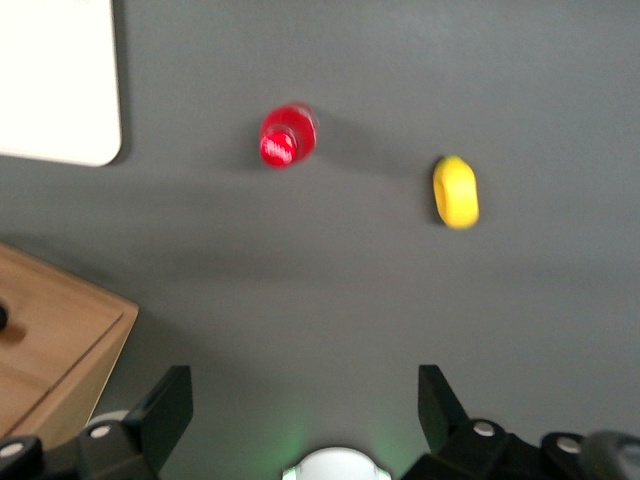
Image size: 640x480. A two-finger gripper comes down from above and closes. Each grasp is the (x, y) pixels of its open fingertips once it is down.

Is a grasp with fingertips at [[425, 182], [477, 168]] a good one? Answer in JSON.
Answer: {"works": true}

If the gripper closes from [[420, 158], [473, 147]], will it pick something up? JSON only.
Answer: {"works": false, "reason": "slips"}

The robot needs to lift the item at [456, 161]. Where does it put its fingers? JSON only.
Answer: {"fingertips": [[417, 207], [488, 190]]}

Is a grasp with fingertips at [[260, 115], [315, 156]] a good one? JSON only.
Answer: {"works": true}

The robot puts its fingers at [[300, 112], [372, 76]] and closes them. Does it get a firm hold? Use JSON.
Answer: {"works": false, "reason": "misses"}

